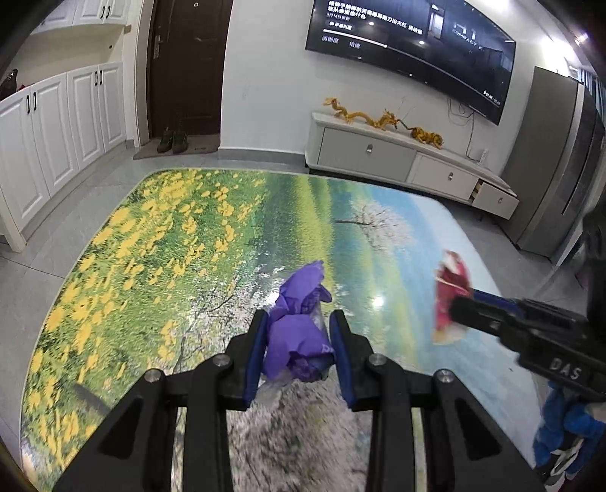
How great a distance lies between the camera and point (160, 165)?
1.389 metres

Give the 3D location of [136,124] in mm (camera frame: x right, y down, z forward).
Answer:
(-1550, -1239, 1532)

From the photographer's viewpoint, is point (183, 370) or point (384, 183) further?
point (384, 183)

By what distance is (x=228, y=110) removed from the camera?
49.68 inches

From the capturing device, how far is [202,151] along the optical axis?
1.605 metres

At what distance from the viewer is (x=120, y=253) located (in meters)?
0.212

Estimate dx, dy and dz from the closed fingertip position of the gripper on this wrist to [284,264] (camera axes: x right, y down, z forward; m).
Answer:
(-0.016, -0.025, 0.107)

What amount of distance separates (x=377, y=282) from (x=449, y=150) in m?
1.778

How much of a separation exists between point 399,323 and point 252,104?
1520 mm

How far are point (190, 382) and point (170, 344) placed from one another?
0.397 feet

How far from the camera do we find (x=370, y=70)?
1056 millimetres

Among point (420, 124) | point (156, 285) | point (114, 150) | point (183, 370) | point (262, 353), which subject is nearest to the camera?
point (262, 353)

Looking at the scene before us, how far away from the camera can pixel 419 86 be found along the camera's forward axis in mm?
1093

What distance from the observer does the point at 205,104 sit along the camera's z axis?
1650 millimetres

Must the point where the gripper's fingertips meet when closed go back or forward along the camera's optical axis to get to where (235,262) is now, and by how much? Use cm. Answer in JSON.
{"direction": "forward", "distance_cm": 9.9}

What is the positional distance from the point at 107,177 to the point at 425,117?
93.52 inches

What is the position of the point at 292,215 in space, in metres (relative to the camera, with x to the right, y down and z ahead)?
(-0.010, -0.051, 0.300)

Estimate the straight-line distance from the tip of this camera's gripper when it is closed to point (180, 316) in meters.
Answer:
0.114

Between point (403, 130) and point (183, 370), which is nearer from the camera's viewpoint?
point (183, 370)

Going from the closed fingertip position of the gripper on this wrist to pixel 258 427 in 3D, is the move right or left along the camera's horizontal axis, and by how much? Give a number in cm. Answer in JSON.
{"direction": "left", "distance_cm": 2.8}

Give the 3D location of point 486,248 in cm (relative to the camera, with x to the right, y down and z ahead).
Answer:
(131.1, -4.9, 124.8)

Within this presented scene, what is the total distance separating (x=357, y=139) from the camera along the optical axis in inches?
45.21

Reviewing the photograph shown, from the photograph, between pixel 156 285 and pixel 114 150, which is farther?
pixel 114 150

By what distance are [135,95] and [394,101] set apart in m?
2.177

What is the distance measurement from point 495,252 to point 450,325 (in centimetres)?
171.2

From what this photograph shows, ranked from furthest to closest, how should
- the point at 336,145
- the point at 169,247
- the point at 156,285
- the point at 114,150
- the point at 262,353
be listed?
1. the point at 114,150
2. the point at 336,145
3. the point at 169,247
4. the point at 156,285
5. the point at 262,353

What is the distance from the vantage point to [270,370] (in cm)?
9.5
